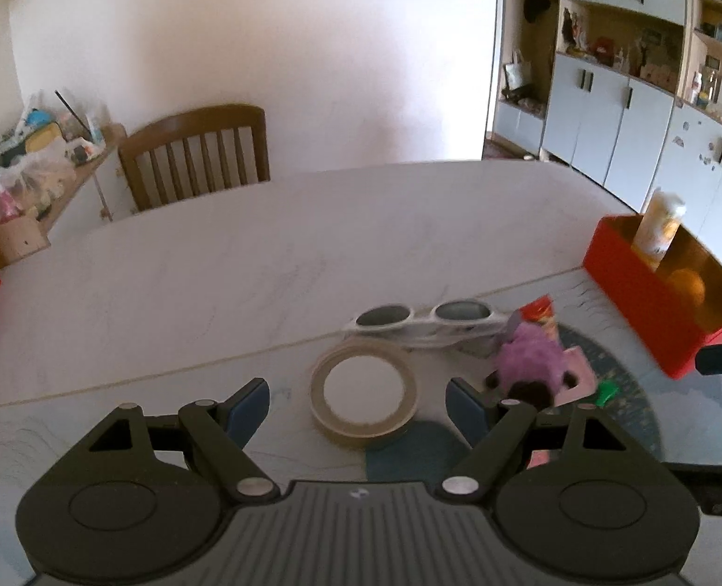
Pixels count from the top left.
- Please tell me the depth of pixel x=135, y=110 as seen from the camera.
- Around 79.3 cm.
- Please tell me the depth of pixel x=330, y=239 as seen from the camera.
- Around 38.1 cm.
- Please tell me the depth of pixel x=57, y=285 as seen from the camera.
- Around 33.6 cm.
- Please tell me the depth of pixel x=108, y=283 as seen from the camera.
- Around 33.7 cm.
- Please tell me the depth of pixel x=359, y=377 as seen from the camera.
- Around 24.9 cm.
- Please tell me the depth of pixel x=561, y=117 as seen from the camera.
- Around 199.0 cm.
